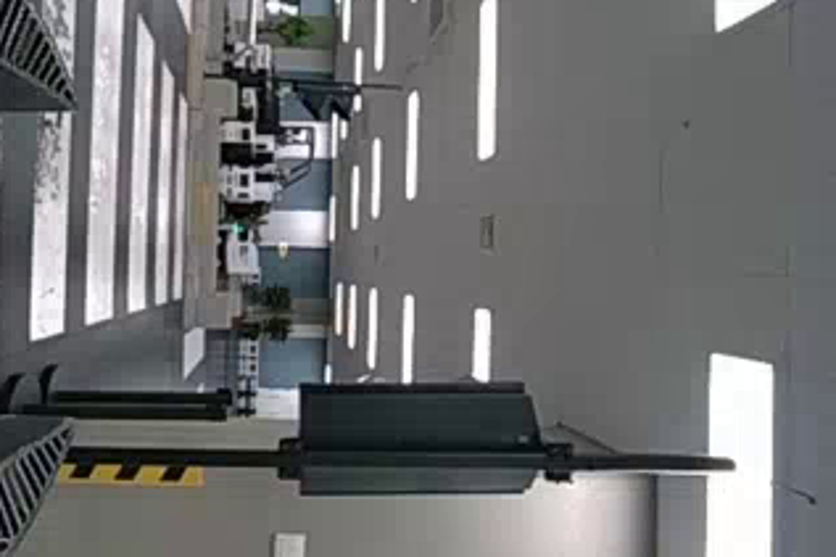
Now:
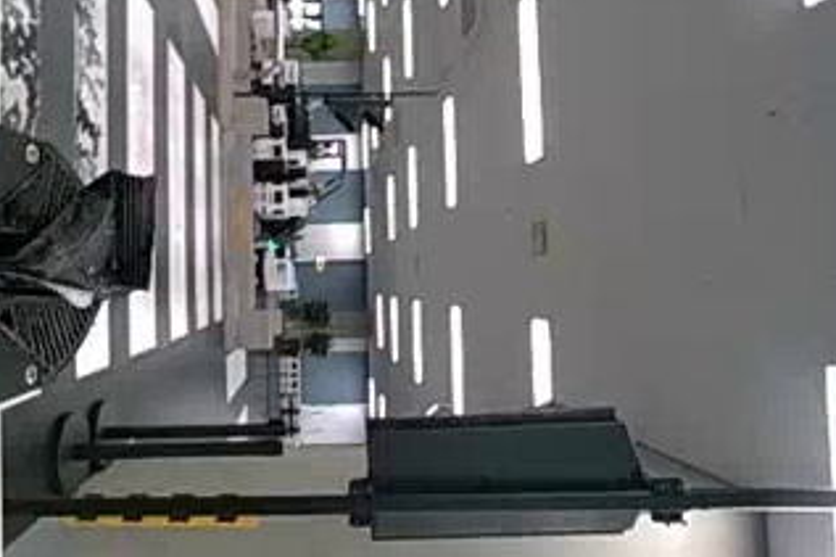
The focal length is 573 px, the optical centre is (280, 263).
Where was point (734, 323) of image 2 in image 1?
[645, 315]
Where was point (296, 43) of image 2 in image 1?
[271, 27]
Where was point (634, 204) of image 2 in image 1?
[570, 203]
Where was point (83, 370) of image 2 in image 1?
[36, 334]
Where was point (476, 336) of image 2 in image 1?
[425, 324]
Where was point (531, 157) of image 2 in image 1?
[484, 154]
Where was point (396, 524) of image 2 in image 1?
[322, 479]
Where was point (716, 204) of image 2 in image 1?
[637, 206]
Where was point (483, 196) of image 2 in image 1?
[440, 190]
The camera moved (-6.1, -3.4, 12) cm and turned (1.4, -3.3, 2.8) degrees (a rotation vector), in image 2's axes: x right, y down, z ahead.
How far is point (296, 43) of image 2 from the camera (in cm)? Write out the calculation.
In image 1: (271, 27)
Lens distortion: small
Corrected for the turn = (271, 27) rotated by (-1.4, 3.3, -2.8) degrees = (293, 43)
Shift in x = 293 - 296 = -3 px, too small to triangulate
Depth by eye ≈ 989.1 cm
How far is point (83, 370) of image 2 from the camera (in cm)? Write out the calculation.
In image 1: (36, 334)
Lens distortion: small
Corrected for the turn = (36, 334) rotated by (-1.4, 3.3, -2.8) degrees = (77, 357)
Shift in y = 357 - 370 = -13 px
Pixels from centre = 357 - 263 = 94 px
Depth = (focal length · move down - pixels from centre · move ahead) / shift = (573 · (-3.4) - 94 · 12) / (-13) = (-1948.2 - 1128) / (-13) = -3076.2 / (-13) = 236.6 cm
